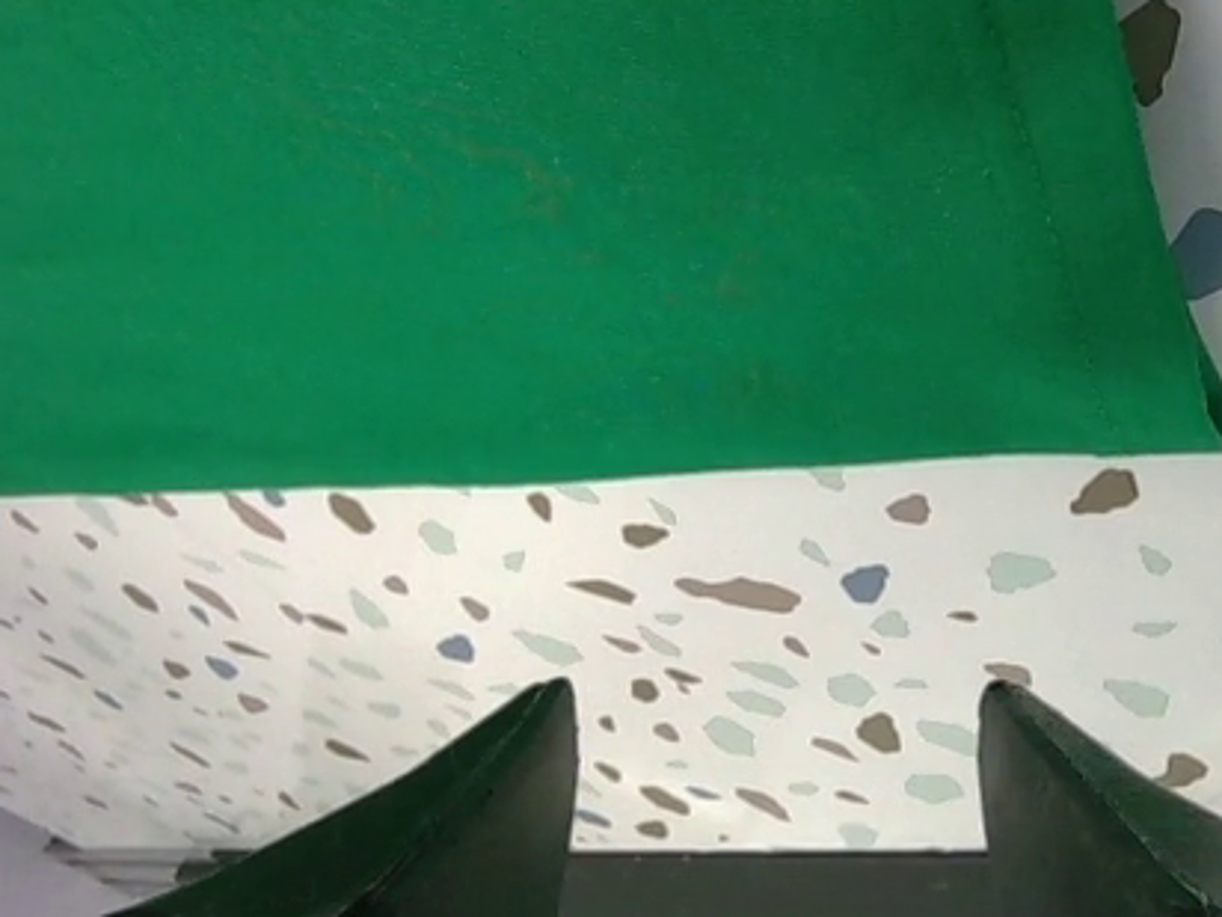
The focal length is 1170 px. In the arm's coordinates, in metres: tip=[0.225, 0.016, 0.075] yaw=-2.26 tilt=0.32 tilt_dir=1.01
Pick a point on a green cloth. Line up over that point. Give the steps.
Green cloth: at (369, 152)
Spot straight below the gripper: (907, 354)
Error right in the picture ~ -0.093 m
Error up in the picture ~ 0.018 m
Picture right, in the arm's axes = (cos(yaw), sin(yaw)) = (cos(-2.26), sin(-2.26)) = (-0.636, -0.772)
Picture up, in the arm's axes = (-sin(yaw), cos(yaw)) = (0.772, -0.636)
Move = error right * picture right + error up * picture up = -0.093 * (-0.636, -0.772) + 0.018 * (0.772, -0.636) = (0.073, 0.060) m
Goal = tip + move = (0.225, 0.016) + (0.073, 0.060) = (0.298, 0.076) m
Distance to move = sqrt(0.073**2 + 0.060**2) = 0.094 m
Lined up before moving (within 0.02 m)? 0.094 >= 0.02, so no
